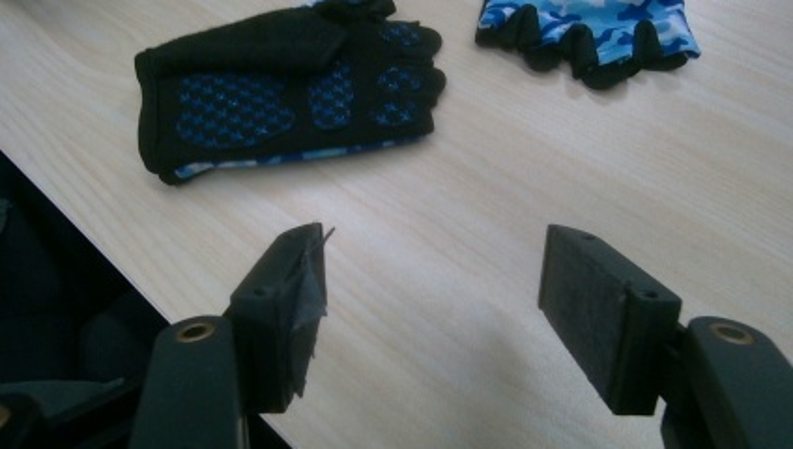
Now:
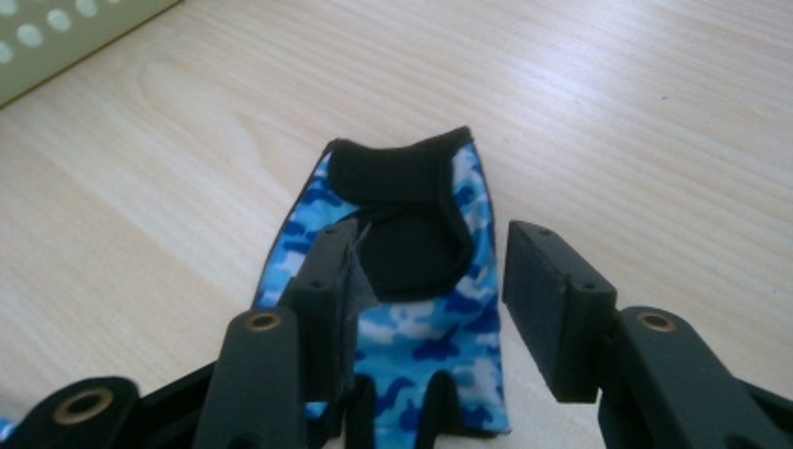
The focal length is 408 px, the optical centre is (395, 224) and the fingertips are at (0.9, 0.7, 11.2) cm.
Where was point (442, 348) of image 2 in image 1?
[640, 13]
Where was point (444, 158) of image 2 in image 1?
out of view
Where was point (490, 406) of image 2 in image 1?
[685, 37]
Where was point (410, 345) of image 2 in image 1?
[617, 8]
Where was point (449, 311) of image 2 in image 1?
out of view
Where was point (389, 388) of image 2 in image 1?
[603, 32]
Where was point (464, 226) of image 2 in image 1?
out of view
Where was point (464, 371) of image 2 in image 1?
[662, 21]
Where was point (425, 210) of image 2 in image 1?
out of view
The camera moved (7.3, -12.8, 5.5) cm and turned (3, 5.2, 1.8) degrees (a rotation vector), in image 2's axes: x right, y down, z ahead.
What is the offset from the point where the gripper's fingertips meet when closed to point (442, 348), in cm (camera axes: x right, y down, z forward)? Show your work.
Same point in image 1: (640, 13)
Lens distortion: small
Without the rotation = (640, 13) rotated by (-3, -5.2, -1.8) degrees = (581, 42)
Disparity in y = 42 − 348 = -306 px
Pixels from centre = 42 − 224 = -182 px
Depth = (focal length × move down − pixels from centre × move ahead) / disparity = (408 × (-12.8) − (-182) × 5.5) / (-306) = (-5222.4 − (-1001)) / (-306) = -4221.4 / (-306) = 13.8 cm
Right of the camera = (x − centre x) × depth / focal length = (442 − 395) × 13.8 / 408 = 1.6 cm
Down from the camera = (y − centre y) × depth / focal length = (348 − 224) × 13.8 / 408 = 4.2 cm
From the fingertips = (right, down, depth) − fingertips = (1.6, 4.2, 13.8) − (0.9, 0.7, 11.2) = (0.7, 3.5, 2.6) cm
Between the fingers? no
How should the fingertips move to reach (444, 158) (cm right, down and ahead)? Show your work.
Same point in image 1: out of view, so can't triangulate
Depth ≈ 15.9 cm
Right of the camera = (x − centre x) × depth / focal length = (444 − 395) × 15.9 / 408 = 1.9 cm
Down from the camera = (y − centre y) × depth / focal length = (158 − 224) × 15.9 / 408 = -2.6 cm
From the fingertips = (right, down, depth) − fingertips = (1.9, -2.6, 15.9) − (0.9, 0.7, 11.2) = (1.0, -3.3, 4.7) cm
Between the fingers? no
